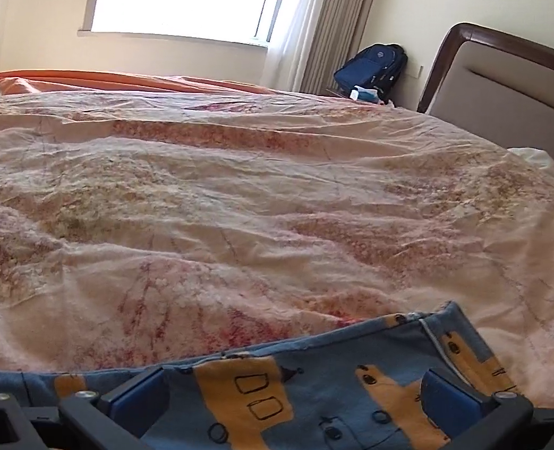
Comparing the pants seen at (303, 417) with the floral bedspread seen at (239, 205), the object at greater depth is the floral bedspread.
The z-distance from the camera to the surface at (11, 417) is 0.068m.
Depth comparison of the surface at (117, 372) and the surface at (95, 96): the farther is the surface at (95, 96).
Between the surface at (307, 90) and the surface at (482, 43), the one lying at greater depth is the surface at (307, 90).
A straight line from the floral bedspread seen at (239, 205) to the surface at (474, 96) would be 1.618m long.
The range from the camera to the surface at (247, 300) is 0.241m.
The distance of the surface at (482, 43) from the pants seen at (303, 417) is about 1.925m.
